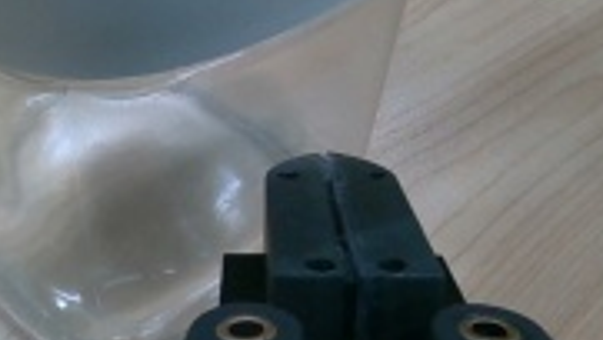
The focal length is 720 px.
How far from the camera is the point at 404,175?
0.550ft

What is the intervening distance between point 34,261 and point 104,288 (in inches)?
0.58

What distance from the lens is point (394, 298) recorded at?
0.257 feet

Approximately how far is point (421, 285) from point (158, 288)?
6.2 cm

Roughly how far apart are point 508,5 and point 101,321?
0.16m

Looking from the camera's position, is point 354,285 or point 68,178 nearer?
point 354,285

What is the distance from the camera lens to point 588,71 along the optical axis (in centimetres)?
20.3

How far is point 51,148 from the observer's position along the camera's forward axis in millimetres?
154

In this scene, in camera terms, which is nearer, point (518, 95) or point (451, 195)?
point (451, 195)

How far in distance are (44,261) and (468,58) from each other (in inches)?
4.97

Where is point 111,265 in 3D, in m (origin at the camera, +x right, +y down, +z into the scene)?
(-0.035, 0.017, 0.129)

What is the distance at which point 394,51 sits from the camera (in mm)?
198

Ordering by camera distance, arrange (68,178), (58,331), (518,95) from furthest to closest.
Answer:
1. (518,95)
2. (68,178)
3. (58,331)

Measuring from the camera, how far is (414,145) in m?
0.17

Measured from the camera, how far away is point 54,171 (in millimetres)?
148

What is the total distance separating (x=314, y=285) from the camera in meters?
0.08

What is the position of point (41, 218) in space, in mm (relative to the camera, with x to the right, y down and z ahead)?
(-51, 9, 136)
